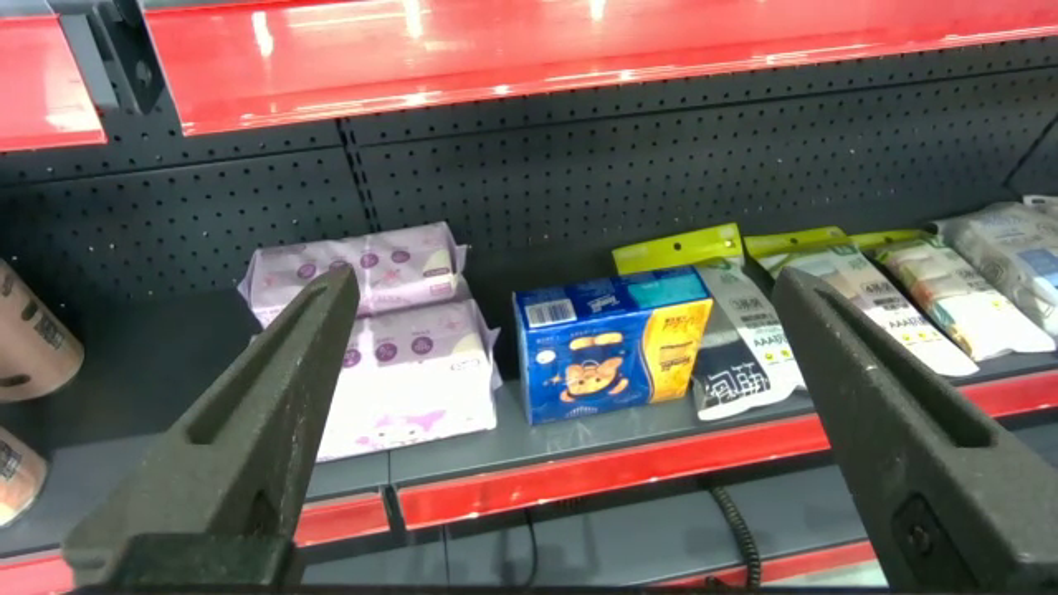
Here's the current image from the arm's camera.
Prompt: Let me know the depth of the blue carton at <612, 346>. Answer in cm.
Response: 46.3 cm from the camera.

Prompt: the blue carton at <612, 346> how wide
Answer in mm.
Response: That'd be about 166 mm.

